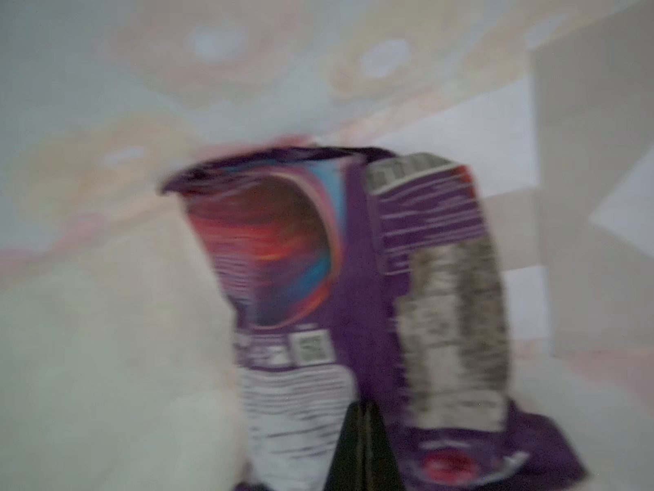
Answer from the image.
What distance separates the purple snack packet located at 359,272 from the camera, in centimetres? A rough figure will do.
approx. 9 centimetres
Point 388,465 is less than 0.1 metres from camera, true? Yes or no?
yes
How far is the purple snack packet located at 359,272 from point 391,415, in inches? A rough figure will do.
approx. 2 inches
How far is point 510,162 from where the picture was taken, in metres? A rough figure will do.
approx. 0.10 metres
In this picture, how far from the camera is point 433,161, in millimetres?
approx. 92 millimetres
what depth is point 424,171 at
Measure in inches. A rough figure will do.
approx. 4 inches
